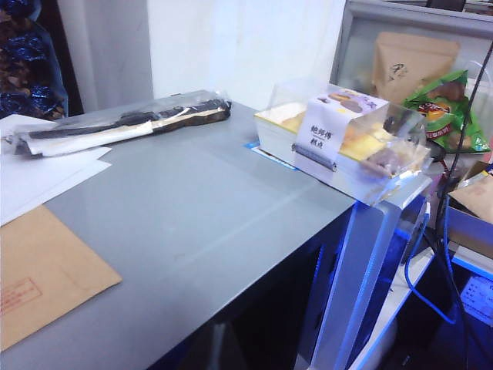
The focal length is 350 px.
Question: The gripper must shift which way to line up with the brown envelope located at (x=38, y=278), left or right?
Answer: left

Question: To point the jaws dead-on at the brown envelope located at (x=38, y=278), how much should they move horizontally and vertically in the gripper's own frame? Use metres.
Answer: left: 0.102, then down: 0.051

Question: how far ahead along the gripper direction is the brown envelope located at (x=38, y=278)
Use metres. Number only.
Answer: 0.070

